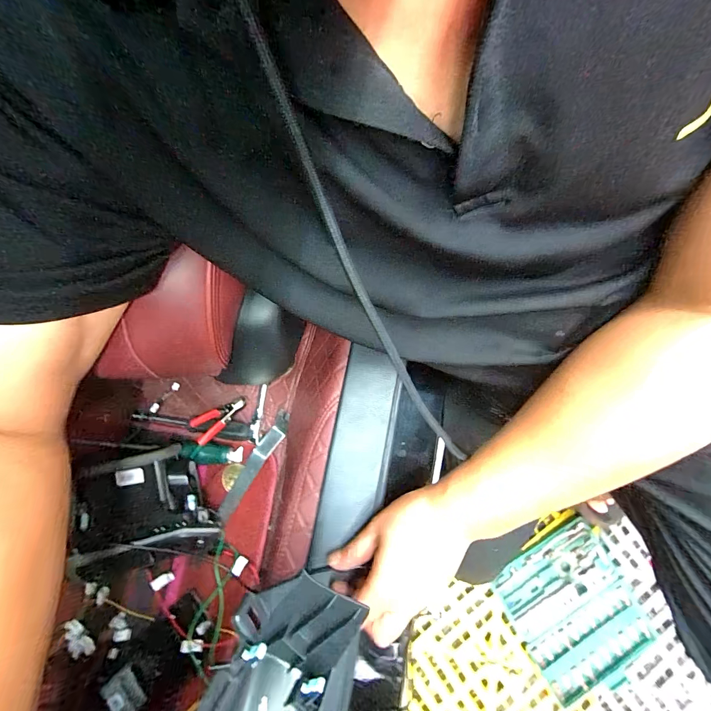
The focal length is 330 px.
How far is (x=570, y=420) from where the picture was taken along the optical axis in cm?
21.1

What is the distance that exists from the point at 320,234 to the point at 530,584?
0.805 m

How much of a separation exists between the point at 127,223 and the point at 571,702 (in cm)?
102.5

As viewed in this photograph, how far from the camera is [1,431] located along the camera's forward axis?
19.4 centimetres

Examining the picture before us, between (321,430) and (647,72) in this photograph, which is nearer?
(647,72)

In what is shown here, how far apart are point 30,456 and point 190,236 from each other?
171 millimetres

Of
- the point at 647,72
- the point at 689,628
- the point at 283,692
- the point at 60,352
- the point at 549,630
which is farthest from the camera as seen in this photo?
the point at 549,630

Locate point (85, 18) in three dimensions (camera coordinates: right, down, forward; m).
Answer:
(-0.107, -0.133, 0.130)

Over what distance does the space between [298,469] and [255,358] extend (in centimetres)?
13.5

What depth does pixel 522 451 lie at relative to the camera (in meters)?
0.234

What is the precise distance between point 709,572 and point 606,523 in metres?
0.406

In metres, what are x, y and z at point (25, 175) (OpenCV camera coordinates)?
(-0.156, -0.085, 0.154)

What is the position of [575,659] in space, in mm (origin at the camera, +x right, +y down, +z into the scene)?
(426, 588, 636)

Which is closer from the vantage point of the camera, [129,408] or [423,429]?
[423,429]

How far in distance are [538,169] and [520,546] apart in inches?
29.59

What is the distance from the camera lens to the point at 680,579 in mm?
355

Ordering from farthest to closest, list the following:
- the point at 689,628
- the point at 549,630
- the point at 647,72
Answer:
the point at 549,630 > the point at 689,628 > the point at 647,72

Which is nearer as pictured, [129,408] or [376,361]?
[376,361]

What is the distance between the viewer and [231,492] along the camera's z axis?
443 mm

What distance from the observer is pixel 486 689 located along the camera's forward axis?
63.9cm

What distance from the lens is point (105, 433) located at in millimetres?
429

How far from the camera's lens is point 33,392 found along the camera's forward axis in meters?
0.200

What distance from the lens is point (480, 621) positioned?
66.1 centimetres
